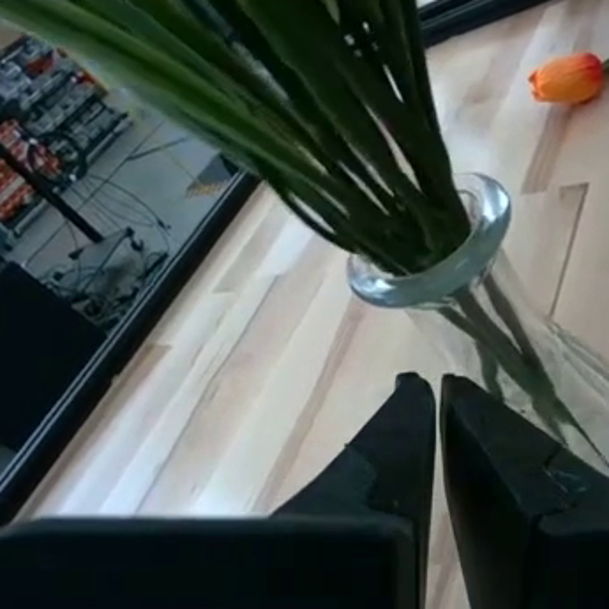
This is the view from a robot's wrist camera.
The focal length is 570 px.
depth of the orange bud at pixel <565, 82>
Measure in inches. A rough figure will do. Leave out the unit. 14
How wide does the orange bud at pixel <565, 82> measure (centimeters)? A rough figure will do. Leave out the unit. 3
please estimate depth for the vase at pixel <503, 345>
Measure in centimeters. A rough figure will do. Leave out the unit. 12
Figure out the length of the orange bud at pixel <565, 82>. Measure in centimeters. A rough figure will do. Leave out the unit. 5
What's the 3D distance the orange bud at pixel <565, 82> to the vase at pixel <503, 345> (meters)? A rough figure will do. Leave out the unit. 0.30
